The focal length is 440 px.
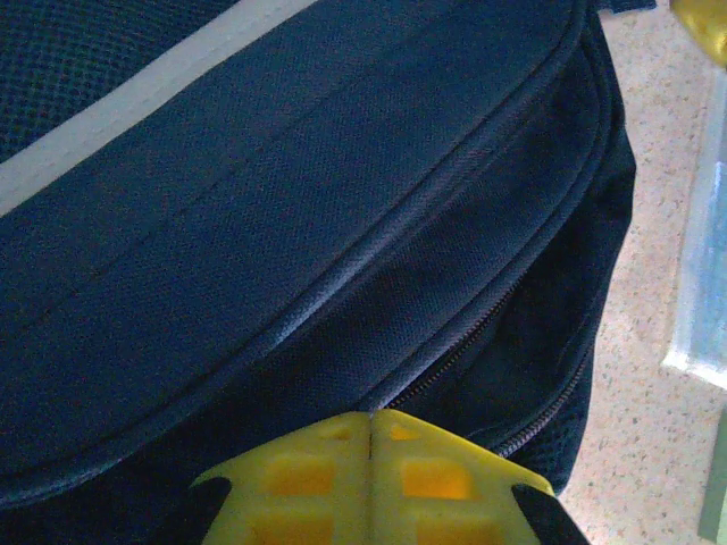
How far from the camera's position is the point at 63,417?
0.301ft

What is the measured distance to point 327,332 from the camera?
0.375 ft

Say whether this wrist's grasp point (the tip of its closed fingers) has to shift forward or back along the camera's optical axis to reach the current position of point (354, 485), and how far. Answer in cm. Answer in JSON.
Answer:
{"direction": "back", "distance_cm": 3.1}

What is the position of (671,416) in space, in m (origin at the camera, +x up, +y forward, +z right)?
(-0.086, 0.261, 0.184)

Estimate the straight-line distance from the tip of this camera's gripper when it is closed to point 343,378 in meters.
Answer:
0.02

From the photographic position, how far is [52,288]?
95 mm

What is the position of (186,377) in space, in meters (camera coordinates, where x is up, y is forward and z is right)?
(-0.023, 0.097, -0.039)

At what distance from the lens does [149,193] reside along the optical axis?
0.10 m

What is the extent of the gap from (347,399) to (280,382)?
1.7 cm

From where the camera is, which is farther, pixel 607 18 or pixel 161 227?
pixel 607 18

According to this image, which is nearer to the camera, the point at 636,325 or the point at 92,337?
the point at 92,337

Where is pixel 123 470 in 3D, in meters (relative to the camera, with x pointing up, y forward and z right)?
(-0.048, 0.105, -0.058)

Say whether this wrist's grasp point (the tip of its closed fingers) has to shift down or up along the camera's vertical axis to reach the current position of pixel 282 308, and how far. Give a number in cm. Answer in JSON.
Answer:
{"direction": "up", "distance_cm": 2.6}

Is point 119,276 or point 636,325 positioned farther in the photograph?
point 636,325

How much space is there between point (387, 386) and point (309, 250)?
40mm

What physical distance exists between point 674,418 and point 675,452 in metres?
0.02

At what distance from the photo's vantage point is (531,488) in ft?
0.20

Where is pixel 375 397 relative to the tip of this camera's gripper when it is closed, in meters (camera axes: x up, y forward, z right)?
(0.002, 0.021, 0.002)

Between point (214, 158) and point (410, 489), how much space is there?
85 millimetres

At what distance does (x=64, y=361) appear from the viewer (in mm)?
93

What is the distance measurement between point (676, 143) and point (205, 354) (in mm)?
320

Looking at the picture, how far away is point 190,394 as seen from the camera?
0.10 m

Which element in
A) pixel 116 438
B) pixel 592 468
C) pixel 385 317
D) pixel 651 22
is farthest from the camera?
pixel 651 22

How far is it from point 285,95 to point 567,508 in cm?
24.4

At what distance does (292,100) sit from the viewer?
11.4 cm

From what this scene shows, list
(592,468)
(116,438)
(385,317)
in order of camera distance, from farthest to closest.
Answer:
(592,468)
(385,317)
(116,438)

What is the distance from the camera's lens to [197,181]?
10.5 centimetres
